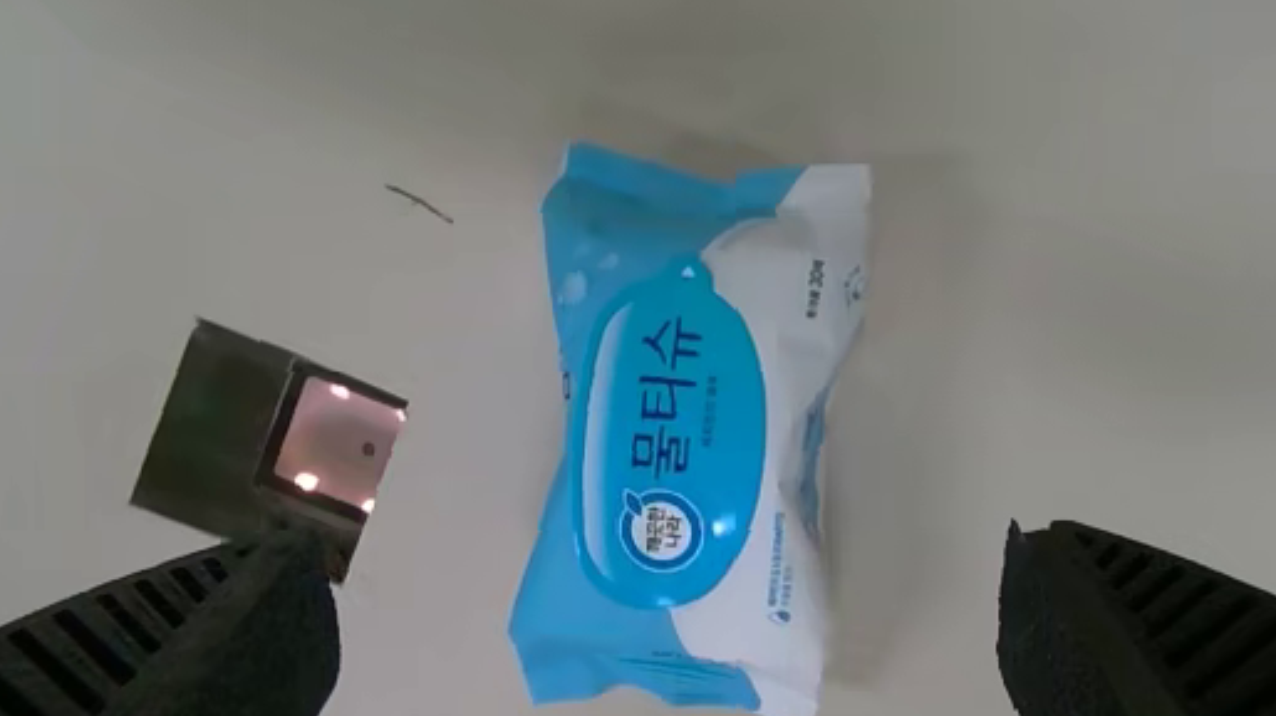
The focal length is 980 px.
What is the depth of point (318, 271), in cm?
29.2
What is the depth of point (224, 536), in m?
0.295
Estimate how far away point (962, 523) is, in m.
0.285
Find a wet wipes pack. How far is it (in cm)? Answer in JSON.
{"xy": [704, 298], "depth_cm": 23.1}
